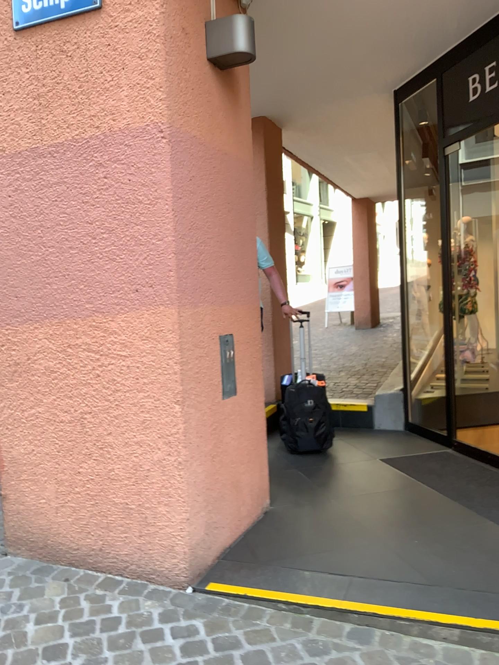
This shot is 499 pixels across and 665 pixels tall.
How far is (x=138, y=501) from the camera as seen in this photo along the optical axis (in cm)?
236

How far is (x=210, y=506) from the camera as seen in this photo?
8.14 feet

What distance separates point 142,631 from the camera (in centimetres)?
203

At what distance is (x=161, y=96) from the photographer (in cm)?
222

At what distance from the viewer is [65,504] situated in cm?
249

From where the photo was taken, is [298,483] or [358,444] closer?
[298,483]

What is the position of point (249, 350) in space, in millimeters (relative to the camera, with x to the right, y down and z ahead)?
(-5, 106, 2943)

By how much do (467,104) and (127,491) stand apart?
10.5 feet

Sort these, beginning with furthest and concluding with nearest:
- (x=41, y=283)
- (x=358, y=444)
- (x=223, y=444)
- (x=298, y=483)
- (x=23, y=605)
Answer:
(x=358, y=444), (x=298, y=483), (x=223, y=444), (x=41, y=283), (x=23, y=605)

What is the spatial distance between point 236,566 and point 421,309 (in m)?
2.76

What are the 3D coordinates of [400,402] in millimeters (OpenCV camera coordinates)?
(1259, 607, 4695)

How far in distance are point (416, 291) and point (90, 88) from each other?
300cm

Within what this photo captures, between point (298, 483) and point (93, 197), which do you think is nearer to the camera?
point (93, 197)

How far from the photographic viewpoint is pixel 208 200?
2.53 meters

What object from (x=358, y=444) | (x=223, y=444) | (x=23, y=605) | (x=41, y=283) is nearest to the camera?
(x=23, y=605)

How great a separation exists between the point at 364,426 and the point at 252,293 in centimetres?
240

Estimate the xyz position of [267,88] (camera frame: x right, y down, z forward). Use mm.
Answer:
(141, -1996, 4598)

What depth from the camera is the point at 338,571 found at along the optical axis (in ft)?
7.64

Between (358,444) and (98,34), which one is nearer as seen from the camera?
(98,34)

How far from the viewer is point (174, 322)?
2.27 m

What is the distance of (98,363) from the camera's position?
7.83 feet

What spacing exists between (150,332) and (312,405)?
2.09m

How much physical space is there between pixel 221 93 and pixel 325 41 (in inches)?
53.4
